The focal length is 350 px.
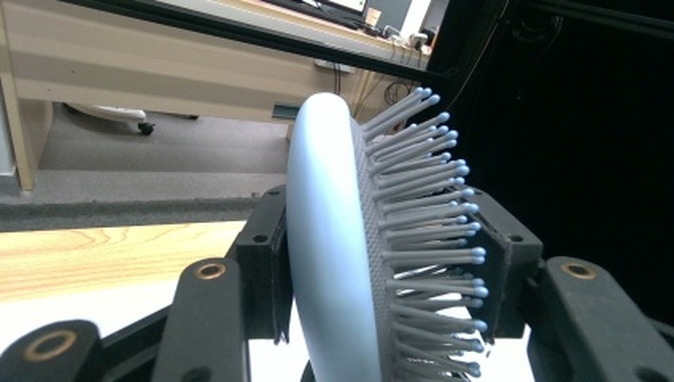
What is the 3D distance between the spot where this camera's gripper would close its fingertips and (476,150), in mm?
1459

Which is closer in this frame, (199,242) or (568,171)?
(199,242)

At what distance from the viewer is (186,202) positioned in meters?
1.34

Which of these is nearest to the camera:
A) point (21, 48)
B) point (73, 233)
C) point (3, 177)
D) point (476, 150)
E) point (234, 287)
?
point (234, 287)

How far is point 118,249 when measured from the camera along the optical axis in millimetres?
313

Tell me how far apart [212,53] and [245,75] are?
13.8 cm

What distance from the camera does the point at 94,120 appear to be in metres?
1.63

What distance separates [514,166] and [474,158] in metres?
0.18

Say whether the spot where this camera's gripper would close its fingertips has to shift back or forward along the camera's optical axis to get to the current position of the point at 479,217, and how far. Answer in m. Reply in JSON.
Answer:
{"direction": "back", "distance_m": 0.025}

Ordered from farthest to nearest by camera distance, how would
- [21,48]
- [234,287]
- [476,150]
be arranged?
[476,150]
[21,48]
[234,287]

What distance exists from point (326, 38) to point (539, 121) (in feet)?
2.73

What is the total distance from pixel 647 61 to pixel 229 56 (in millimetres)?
1253

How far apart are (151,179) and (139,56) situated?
0.50 meters

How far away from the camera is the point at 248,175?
5.334 ft

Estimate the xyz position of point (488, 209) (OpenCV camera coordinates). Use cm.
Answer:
(4.0, 0.5, 9.1)

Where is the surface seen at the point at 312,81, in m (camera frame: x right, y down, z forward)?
(-0.101, -0.434, 1.372)

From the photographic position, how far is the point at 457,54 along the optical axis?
123.3 centimetres

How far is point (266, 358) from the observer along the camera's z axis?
0.815 feet

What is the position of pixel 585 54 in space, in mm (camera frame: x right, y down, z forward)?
(788, -432, 1087)

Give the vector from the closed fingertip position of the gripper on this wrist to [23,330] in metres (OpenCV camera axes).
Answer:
(-0.207, 0.080, 0.102)

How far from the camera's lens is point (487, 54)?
1.22 metres

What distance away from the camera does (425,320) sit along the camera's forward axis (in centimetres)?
7.8

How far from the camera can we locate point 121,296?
0.834 ft

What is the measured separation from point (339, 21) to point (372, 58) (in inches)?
17.62

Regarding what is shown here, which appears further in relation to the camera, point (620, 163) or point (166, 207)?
point (166, 207)

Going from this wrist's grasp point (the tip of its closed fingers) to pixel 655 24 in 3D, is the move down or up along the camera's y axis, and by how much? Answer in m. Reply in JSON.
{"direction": "up", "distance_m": 0.432}

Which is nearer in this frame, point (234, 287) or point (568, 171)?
point (234, 287)
